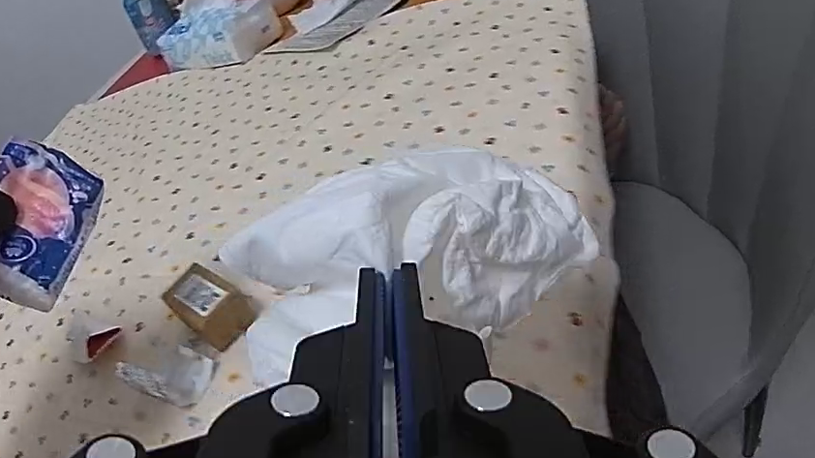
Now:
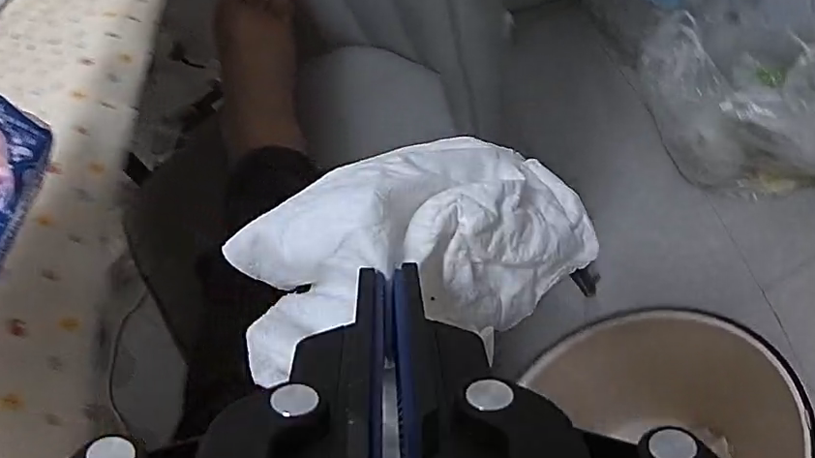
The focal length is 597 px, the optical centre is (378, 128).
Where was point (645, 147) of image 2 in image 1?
out of view
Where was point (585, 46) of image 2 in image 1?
hidden
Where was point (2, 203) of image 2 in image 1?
moved
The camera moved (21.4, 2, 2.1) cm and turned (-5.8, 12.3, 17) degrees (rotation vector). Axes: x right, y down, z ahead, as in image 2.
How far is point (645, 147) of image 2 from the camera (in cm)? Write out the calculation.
Match in image 1: out of view, so can't triangulate
Estimated depth ≈ 95.9 cm
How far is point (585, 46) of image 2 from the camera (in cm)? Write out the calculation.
Match in image 1: hidden, so can't triangulate
Estimated depth ≈ 117.4 cm
